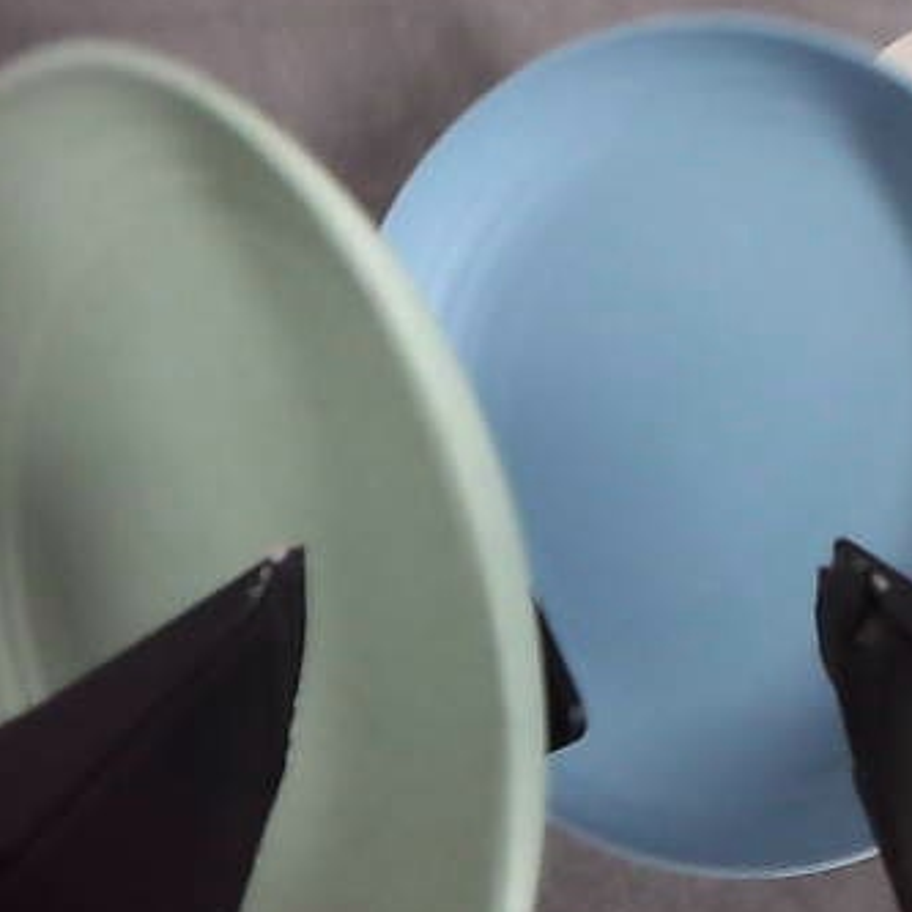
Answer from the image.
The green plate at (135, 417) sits 24 cm from the camera.
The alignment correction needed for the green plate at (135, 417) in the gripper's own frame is 8 cm left and 3 cm down.
